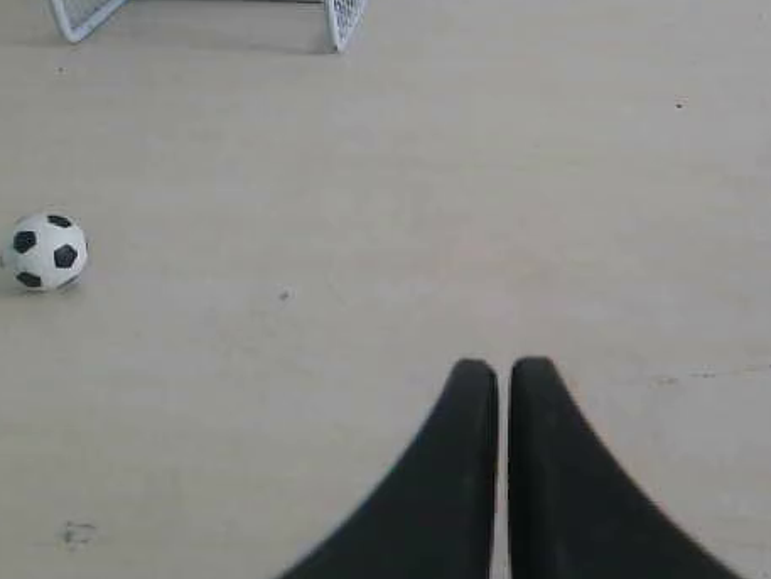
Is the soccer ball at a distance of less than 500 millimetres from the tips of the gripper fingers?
Yes.

